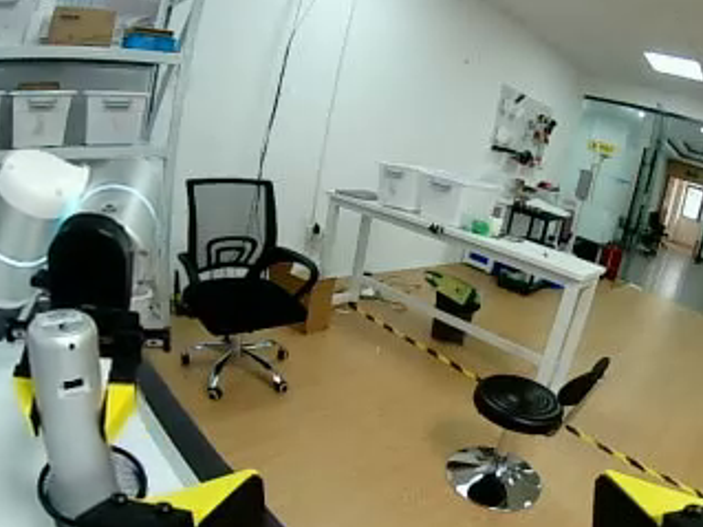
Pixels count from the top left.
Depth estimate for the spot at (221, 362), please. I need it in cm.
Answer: 199.7 cm
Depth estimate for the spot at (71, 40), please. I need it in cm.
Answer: 154.0 cm
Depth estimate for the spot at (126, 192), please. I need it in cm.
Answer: 42.5 cm
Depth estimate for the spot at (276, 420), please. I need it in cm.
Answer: 181.7 cm
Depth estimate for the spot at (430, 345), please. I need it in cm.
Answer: 273.4 cm
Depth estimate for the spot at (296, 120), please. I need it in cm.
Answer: 297.4 cm
